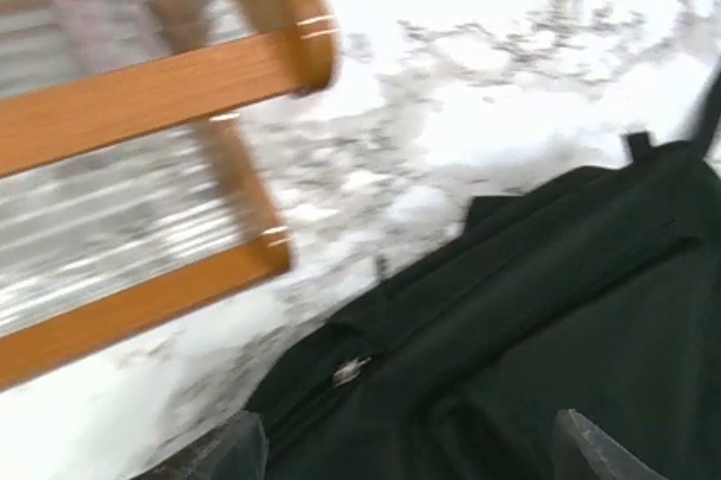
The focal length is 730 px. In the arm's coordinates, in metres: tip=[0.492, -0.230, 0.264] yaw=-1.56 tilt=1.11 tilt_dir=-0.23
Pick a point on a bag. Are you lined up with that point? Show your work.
Bag: at (598, 311)
Going straight down, the gripper lands at: (209, 452)
Offset right in the picture ≈ 0.155 m
Offset up in the picture ≈ 0.064 m
Picture right, in the arm's axes = (cos(yaw), sin(yaw)) = (cos(-1.56), sin(-1.56)) = (0.011, -1.000)
Picture up, in the arm's axes = (-sin(yaw), cos(yaw)) = (1.000, 0.011)
Move = offset right · picture right + offset up · picture up = 0.155 · (0.011, -1.000) + 0.064 · (1.000, 0.011) = (0.066, -0.154) m
Target = tip + move = (0.492, -0.230) + (0.066, -0.154) = (0.558, -0.384) m
Length of the move = √(0.066² + (-0.154)²) = 0.168 m
Lined up (within 0.02 m)? 0.168 ≥ 0.02, so no
